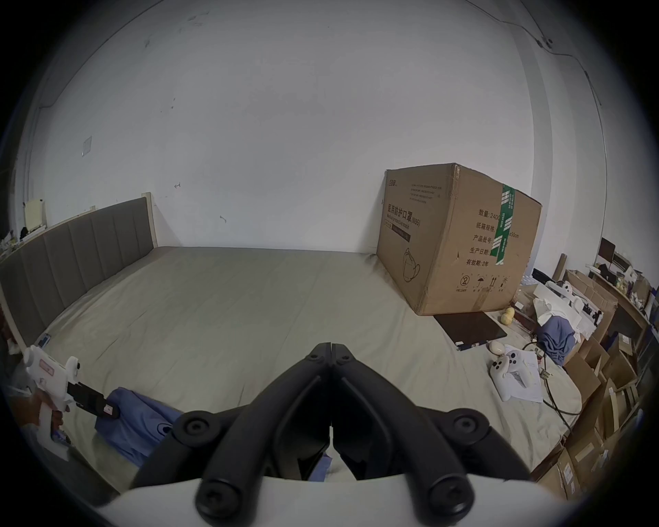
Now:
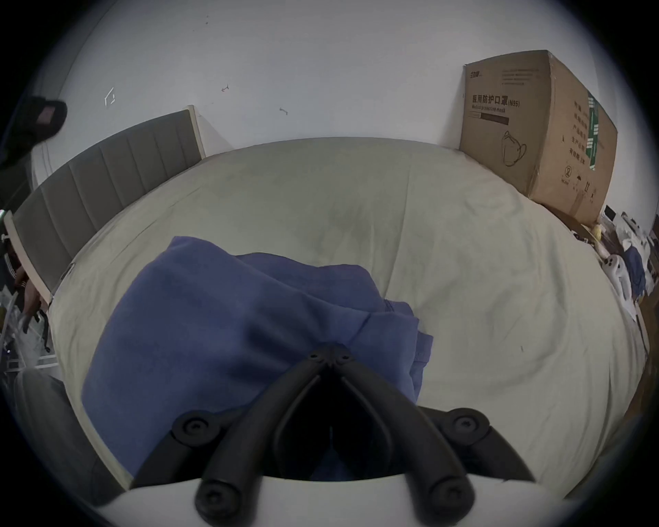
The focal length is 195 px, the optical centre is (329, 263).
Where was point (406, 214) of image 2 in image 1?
[269, 376]
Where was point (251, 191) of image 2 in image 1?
[182, 335]
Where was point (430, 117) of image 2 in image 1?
[349, 226]
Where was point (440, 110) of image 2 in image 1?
[359, 219]
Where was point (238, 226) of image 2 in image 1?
[174, 373]
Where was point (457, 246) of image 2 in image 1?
hidden
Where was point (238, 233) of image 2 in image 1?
[174, 378]
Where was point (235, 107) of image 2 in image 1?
[184, 206]
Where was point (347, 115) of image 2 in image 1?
[276, 227]
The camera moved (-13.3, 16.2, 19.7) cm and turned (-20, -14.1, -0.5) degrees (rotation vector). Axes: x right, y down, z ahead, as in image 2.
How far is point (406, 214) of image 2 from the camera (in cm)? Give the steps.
Same point in image 1: (269, 376)
Lens distortion: too large to triangulate
Estimated depth ~ 24.2 cm
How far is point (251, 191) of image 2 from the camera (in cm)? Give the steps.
Same point in image 1: (182, 335)
Lens distortion: too large to triangulate
Estimated depth ~ 33.5 cm
